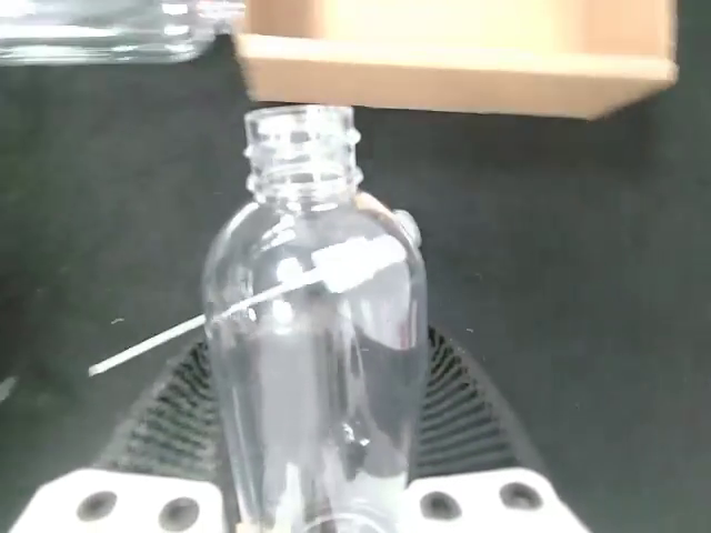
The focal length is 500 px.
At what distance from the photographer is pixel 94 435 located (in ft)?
0.69

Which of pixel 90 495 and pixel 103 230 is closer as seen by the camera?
pixel 90 495

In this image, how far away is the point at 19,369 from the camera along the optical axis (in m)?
0.21

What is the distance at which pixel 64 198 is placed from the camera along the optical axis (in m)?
0.21

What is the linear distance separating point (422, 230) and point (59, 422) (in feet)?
0.57

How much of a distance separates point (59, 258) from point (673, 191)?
0.904ft

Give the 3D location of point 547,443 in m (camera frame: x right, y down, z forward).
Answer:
(0.084, 0.081, 0.232)

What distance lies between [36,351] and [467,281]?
0.606 ft

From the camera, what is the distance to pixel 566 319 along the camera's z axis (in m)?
0.23

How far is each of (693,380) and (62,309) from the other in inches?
11.26

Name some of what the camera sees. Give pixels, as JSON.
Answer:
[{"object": "clear open-necked bottle", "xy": [317, 334]}]

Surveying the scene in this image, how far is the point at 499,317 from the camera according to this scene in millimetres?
228

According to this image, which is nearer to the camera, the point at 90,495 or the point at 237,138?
the point at 90,495

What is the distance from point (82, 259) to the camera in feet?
0.68

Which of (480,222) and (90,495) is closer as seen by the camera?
(90,495)

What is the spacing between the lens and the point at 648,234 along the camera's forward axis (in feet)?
0.78

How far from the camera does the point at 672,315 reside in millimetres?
238

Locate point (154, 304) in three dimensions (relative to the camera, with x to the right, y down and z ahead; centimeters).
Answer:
(-8.9, 1.6, 21.3)
